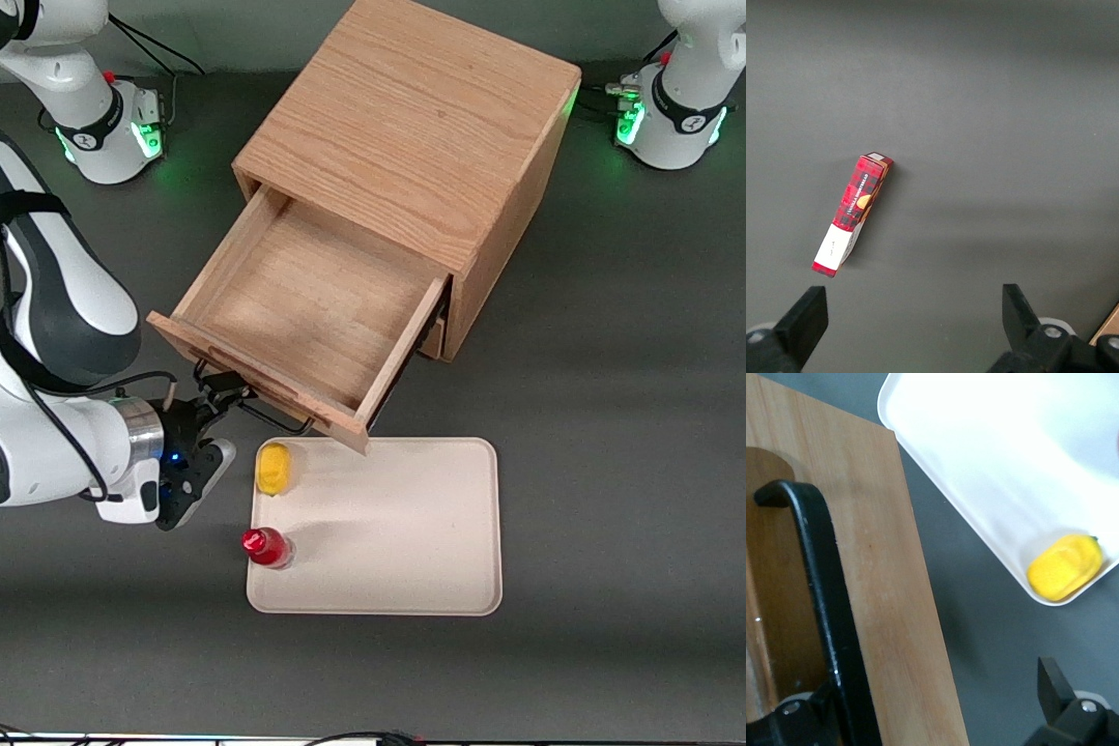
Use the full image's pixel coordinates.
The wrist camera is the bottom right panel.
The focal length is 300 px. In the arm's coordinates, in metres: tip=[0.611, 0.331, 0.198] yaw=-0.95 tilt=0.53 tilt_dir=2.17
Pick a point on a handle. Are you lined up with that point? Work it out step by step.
Handle: pixel (826, 606)
Where the gripper would land: (946, 662)
Gap right in the image ≈ -0.016 m
Gap up in the image ≈ 0.042 m
Image right, in the arm's axes = (cos(yaw), sin(yaw)) = (cos(-0.95), sin(-0.95)) = (0.582, -0.813)
Image up, in the arm's axes = (-sin(yaw), cos(yaw)) = (0.813, 0.582)
Move = gap right * image right + gap up * image up = -0.016 * (0.582, -0.813) + 0.042 * (0.813, 0.582) = (0.025, 0.037) m
New position = tip + move = (0.611, 0.331) + (0.025, 0.037) = (0.636, 0.368) m
Distance to move = sqrt(0.025^2 + 0.037^2) = 0.045 m
Lined up (within 0.02 m)? 0.045 >= 0.02, so no
